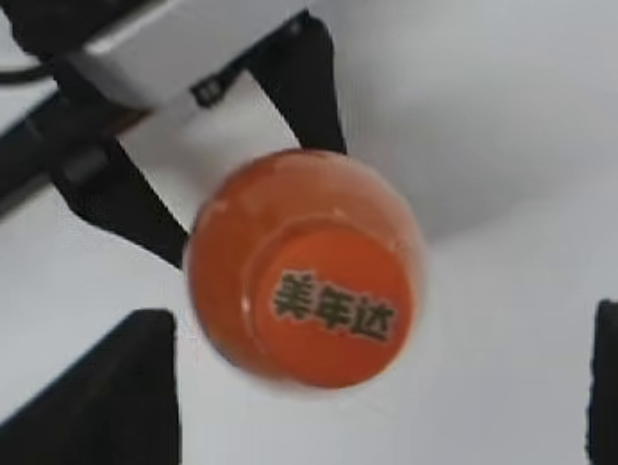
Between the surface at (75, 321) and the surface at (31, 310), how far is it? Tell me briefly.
Best guess: 0.019 m.
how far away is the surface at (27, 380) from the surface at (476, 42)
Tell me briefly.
~0.249 m
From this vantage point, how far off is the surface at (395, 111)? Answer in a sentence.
It's 0.399 m away.
